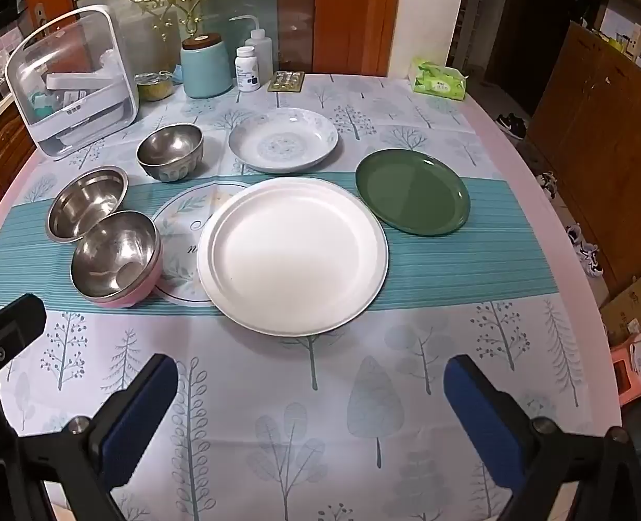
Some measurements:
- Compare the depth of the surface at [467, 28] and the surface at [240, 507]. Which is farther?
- the surface at [467, 28]
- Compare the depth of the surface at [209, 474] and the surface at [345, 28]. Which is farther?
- the surface at [345, 28]
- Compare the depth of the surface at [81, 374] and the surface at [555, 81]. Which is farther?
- the surface at [555, 81]
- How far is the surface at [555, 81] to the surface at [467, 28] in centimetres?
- approximately 139.7 cm
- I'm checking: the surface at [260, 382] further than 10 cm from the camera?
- yes
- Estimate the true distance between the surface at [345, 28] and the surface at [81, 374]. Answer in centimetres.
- approximately 83.5 cm
